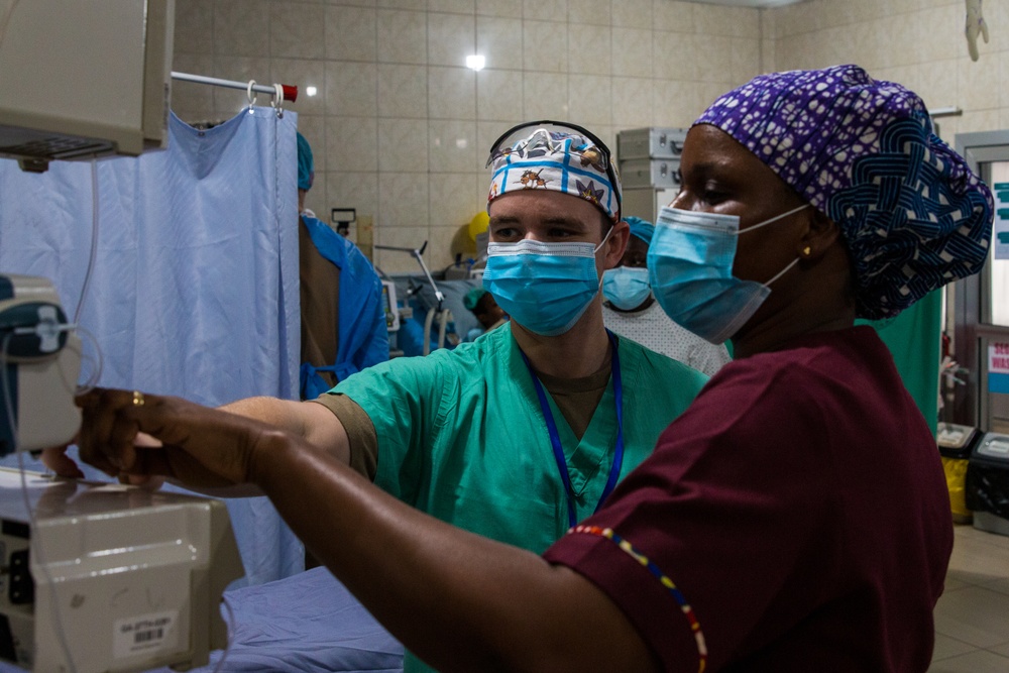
1. how wide the light blue face mask at column 704, row 272 is, in cm? Number only.
16
2. Does the man in green scrubs at column 490, row 385 measure wider than 30 centimeters across? (Y/N)
Y.
3. Compute the depth of the person in background blue scrubs at column 334, row 299 in camera coordinates. (Unit: cm) Number only.
393
4. From the camera, how far is the man in green scrubs at column 490, row 385, in cm? Number only.
213
5. What's the depth to the light blue face mask at column 704, row 272, in cm? Number only.
172
6. How far into the scene is the purple patterned head wrap, counting from the camera, in cm? Number only.
159
7. Can you tell how far the green scrub top at column 506, row 437 is from the camera, in cm? Number only.
208
